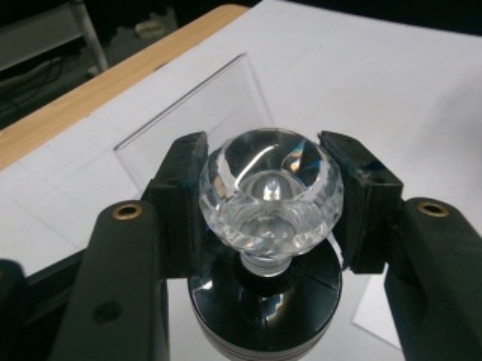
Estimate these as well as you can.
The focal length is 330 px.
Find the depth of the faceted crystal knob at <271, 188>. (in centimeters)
roughly 9.1 cm
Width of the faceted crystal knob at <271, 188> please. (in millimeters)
roughly 40 mm
